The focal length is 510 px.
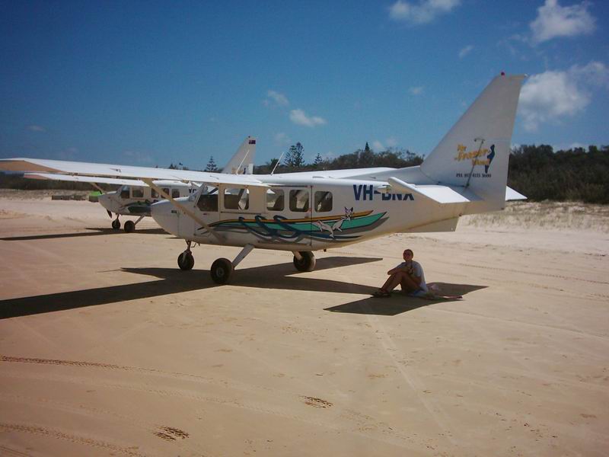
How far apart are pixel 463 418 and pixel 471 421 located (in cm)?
8

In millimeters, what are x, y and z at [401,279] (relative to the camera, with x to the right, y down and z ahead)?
(1850, 965, 9742)

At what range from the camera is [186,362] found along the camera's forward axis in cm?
586

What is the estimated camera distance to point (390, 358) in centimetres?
616

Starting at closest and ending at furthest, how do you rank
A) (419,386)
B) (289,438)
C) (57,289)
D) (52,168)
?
(289,438), (419,386), (52,168), (57,289)

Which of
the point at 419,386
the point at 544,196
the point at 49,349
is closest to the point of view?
the point at 419,386

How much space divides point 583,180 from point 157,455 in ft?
145

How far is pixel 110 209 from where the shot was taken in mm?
23453

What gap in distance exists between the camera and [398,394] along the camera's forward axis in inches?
200

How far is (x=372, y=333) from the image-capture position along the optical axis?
284 inches

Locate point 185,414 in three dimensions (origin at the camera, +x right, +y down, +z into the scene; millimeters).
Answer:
(-1055, 1649, 4527)

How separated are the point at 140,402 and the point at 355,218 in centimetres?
673

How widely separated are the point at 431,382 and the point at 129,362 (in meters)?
3.36

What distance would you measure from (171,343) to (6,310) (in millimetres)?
3469

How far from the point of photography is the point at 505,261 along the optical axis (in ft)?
47.2

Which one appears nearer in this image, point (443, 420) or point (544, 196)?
point (443, 420)

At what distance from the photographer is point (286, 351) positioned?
635cm

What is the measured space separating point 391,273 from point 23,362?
20.7ft

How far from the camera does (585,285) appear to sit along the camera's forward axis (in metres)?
11.1

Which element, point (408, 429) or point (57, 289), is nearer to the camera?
point (408, 429)

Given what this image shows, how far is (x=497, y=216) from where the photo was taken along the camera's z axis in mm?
29359

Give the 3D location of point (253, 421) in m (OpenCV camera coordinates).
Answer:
(-0.45, 1.67, 4.43)
